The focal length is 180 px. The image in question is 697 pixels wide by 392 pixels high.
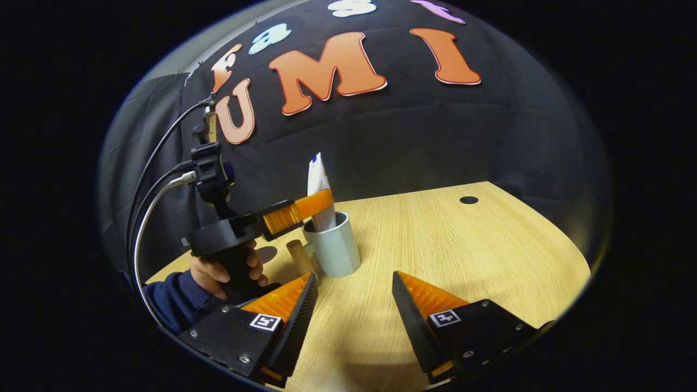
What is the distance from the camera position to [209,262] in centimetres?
12.2

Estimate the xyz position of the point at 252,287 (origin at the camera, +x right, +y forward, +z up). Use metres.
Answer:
(-0.114, 0.157, -0.115)

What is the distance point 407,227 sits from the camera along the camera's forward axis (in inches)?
13.94

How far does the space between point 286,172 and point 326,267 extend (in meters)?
0.494

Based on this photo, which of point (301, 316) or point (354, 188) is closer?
point (301, 316)

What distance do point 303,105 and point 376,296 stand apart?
0.590 m

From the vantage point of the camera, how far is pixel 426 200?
0.465 meters

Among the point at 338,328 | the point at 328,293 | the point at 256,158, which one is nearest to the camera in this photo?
the point at 338,328

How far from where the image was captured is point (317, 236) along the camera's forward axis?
0.231 m

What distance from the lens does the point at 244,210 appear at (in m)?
0.828

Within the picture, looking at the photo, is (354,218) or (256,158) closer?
(354,218)

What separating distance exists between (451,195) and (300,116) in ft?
1.784

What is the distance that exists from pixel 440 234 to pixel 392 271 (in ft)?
0.420

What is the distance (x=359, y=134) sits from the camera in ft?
1.605

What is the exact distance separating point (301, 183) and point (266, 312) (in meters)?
0.597

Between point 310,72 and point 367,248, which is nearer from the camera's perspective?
point 367,248

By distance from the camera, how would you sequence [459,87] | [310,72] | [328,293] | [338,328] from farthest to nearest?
1. [310,72]
2. [459,87]
3. [328,293]
4. [338,328]

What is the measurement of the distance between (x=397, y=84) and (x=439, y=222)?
16.77 inches

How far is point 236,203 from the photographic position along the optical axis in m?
0.819

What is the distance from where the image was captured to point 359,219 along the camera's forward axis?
46.1cm

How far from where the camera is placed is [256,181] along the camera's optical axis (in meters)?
0.697

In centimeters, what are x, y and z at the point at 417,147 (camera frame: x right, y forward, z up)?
(19.9, 46.6, 17.7)

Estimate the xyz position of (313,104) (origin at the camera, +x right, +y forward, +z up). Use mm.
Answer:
(-111, 461, 341)
